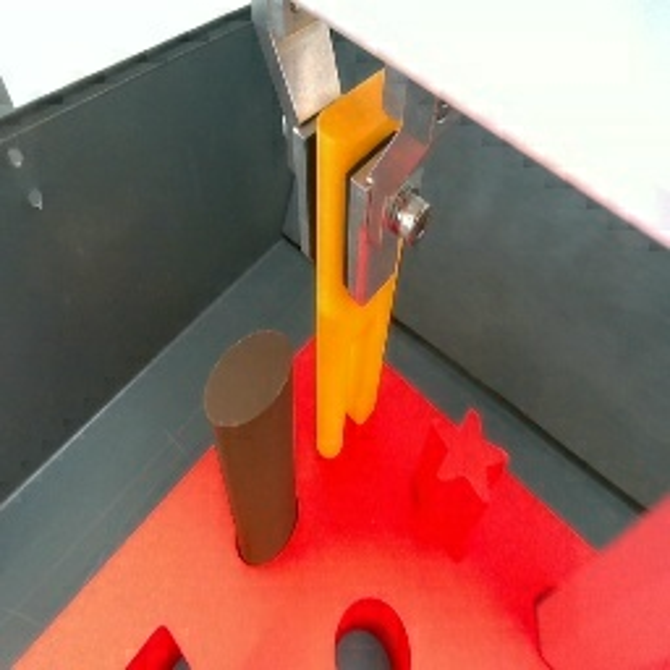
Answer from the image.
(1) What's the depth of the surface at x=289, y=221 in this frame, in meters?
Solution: 0.396
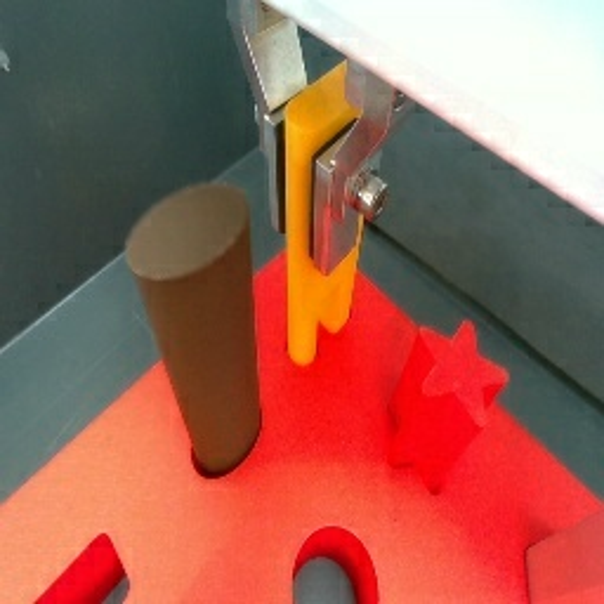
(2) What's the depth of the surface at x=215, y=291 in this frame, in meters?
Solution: 0.103
